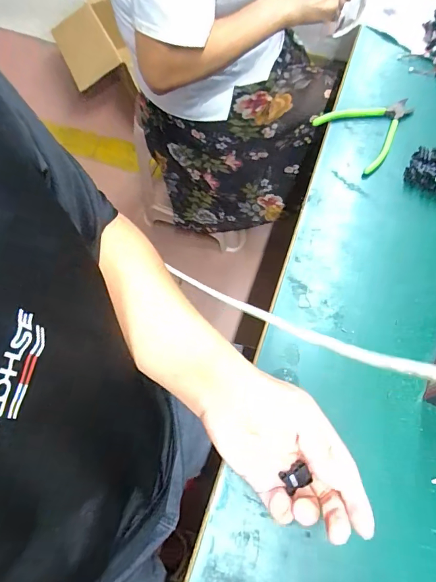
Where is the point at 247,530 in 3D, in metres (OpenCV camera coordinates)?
(0.028, 0.212, 0.363)

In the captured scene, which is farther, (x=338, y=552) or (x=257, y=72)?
(x=257, y=72)

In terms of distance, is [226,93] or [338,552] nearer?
[338,552]

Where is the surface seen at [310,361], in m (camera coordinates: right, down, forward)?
(0.101, 0.075, 0.422)

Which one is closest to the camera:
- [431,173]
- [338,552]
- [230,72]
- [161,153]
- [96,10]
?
[338,552]

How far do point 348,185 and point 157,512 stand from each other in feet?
1.523

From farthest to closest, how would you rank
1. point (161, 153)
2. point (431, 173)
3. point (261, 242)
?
1. point (261, 242)
2. point (161, 153)
3. point (431, 173)

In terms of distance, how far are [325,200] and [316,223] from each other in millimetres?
37

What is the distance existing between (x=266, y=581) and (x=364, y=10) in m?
0.791

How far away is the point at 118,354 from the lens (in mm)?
350

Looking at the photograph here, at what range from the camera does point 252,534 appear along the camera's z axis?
361 mm

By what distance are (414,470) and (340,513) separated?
11.4 cm

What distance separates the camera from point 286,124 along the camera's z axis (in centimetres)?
79.0

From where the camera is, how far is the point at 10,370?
0.229 metres

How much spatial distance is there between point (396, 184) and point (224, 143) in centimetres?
46.0

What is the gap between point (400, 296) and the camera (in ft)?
1.431

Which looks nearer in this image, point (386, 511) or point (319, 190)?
point (386, 511)

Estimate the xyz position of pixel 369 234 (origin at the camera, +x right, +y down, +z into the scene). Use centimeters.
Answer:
(18.9, -7.0, 46.9)

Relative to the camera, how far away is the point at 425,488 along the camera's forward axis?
1.194 feet

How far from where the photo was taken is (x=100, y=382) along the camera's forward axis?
32.9cm

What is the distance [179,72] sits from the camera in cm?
58.9

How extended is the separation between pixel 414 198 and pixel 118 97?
1188mm

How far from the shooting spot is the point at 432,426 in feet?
1.254
